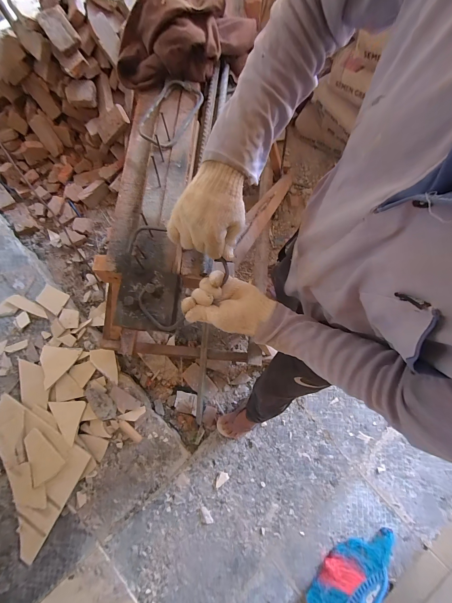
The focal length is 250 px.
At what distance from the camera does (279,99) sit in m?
0.31

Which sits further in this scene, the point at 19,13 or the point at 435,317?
the point at 19,13

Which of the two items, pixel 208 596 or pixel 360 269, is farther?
pixel 208 596

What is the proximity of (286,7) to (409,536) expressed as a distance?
5.241 ft

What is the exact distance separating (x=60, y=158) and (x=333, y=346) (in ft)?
5.59

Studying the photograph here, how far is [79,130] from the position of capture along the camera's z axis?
1.43m

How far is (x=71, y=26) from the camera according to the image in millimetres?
1055

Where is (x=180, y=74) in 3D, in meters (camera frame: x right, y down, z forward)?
(-0.093, -0.462, 0.504)

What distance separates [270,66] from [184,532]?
143.8 cm

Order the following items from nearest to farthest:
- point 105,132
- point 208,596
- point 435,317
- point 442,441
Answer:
point 435,317 → point 442,441 → point 208,596 → point 105,132

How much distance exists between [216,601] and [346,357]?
1340mm

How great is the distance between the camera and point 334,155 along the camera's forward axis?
4.515ft

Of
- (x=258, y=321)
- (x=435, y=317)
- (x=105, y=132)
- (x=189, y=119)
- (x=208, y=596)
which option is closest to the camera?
(x=435, y=317)

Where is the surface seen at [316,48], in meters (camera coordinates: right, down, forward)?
(0.106, -0.297, 0.291)

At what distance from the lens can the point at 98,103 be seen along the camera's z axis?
4.182 feet

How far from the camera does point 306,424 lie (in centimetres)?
108.6

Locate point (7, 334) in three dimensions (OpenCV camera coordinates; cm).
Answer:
(-103.8, 15.7, 117.9)

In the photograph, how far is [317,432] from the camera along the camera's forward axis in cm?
108.2

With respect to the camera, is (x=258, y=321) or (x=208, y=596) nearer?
(x=258, y=321)

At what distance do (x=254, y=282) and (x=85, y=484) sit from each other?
1126mm

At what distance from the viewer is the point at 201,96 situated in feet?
1.64

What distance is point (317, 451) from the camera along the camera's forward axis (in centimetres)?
106.9

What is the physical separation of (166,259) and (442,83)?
380mm
